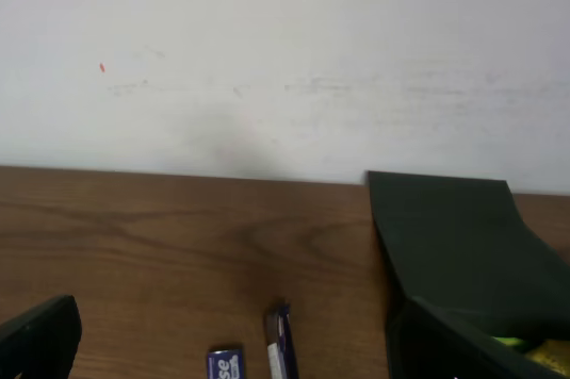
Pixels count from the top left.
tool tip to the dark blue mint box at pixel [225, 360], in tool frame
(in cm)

1.1 left / 24.7 down / 17.7 forward

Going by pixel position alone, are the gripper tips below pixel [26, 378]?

no

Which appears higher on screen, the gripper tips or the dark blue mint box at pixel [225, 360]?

the gripper tips

